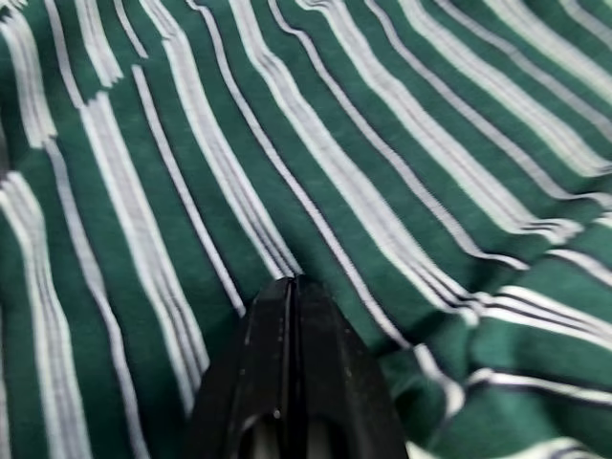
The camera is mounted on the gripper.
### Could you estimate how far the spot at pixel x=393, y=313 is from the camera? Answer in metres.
approximately 0.09 m

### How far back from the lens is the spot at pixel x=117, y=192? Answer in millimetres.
approximately 111 mm

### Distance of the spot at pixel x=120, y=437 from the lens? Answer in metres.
approximately 0.08 m

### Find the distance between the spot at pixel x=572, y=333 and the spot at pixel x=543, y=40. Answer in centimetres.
approximately 12 cm

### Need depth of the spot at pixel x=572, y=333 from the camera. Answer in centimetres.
approximately 8 cm

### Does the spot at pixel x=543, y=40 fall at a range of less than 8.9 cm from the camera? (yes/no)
no

